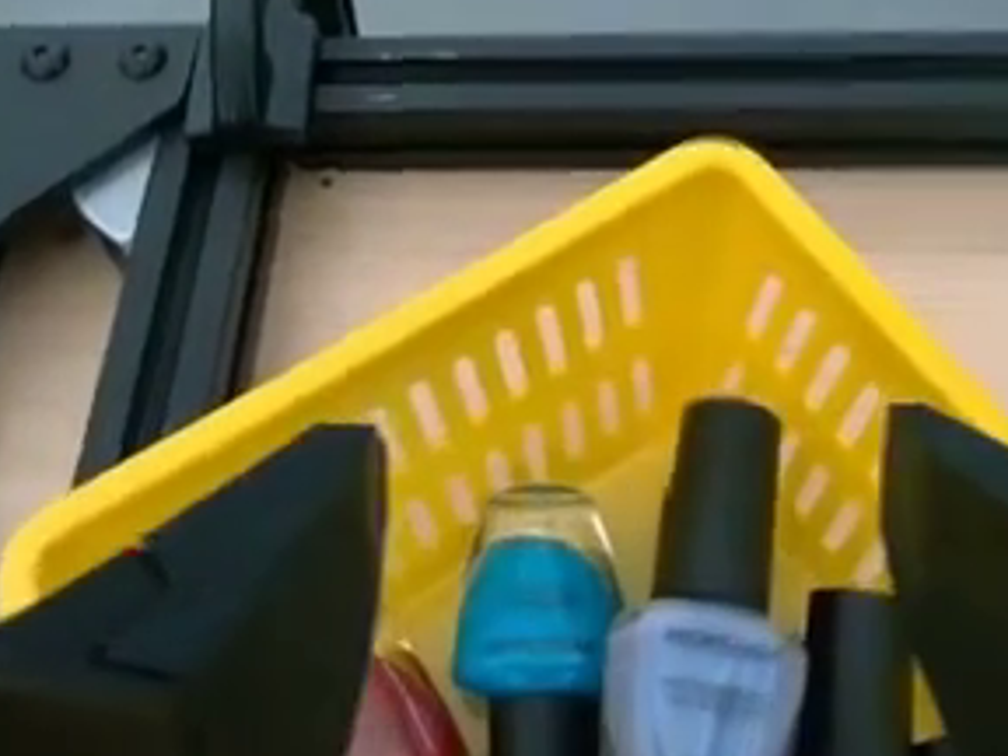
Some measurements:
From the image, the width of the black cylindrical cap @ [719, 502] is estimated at 1.6 centimeters.
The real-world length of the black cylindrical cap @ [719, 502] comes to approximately 2.8 centimeters.
